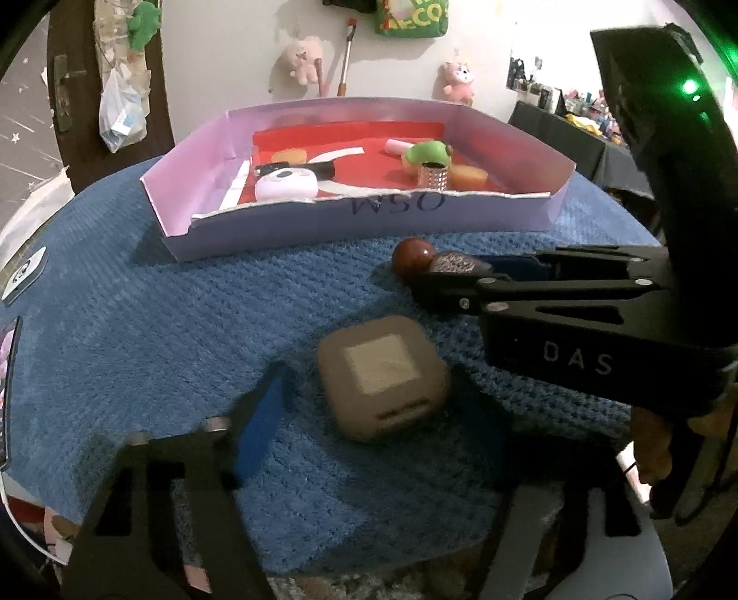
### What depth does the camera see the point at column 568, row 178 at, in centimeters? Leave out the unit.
17.5

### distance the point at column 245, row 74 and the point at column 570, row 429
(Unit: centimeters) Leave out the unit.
149.1

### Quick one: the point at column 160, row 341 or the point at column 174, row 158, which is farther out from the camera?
point at column 174, row 158

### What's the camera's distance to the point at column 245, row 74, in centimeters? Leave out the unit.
91.6

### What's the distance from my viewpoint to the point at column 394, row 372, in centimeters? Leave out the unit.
10.3

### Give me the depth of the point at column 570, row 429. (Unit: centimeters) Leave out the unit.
9.9

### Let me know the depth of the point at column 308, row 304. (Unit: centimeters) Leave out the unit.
14.9

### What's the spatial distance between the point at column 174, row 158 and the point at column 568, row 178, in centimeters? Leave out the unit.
31.0

